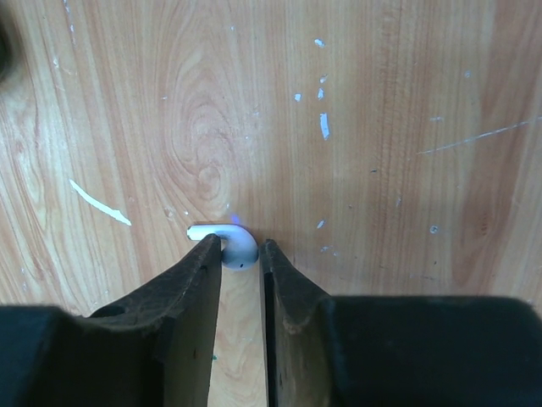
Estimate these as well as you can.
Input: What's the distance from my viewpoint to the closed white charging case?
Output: Not in this picture
Input: Find a loose white earbud. Give the pixel, then the depth in centimetres.
Output: (233, 240), 15.1 cm
Input: What's the distance from my viewpoint to the point at (251, 211)?
Output: 14.6 cm
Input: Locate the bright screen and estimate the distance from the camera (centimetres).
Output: No bright screen in view
Input: I want to know how far the table located at (406, 127) is from the camera.
Output: 12.0 cm
